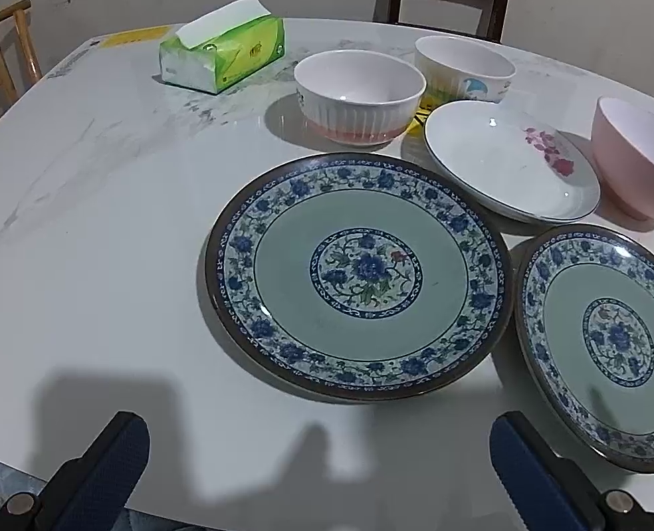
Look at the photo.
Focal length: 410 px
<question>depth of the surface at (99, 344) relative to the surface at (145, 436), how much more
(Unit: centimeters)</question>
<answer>~13.5 centimeters</answer>
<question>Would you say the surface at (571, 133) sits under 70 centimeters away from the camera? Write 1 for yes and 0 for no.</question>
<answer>1</answer>
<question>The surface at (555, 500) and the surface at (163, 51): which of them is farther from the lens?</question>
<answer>the surface at (163, 51)</answer>
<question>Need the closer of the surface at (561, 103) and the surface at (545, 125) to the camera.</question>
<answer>the surface at (545, 125)</answer>
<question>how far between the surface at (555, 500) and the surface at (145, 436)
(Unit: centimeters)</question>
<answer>~10.3 centimeters</answer>
